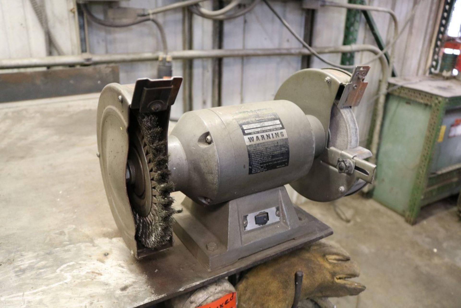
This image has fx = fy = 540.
the grinder base at (245, 226) depth:
787 millimeters
the bench grinder at (228, 163) camera depth:
719 millimeters
the metal angle bracket at (155, 94) distance from lens:
631 millimeters
the surface at (2, 212) distance from the grinder base at (245, 226):
411 millimeters
the metal angle bracket at (155, 94)–the bench grinder at (228, 163) distance:
147 millimeters
closer to viewer the surface at (217, 218) vs the surface at (9, 176):
the surface at (217, 218)
straight-line distance the warning label at (263, 140) to the surface at (217, 218):
135 millimeters
Euclidean distance the surface at (208, 178) to the surface at (9, 176):
479 millimeters
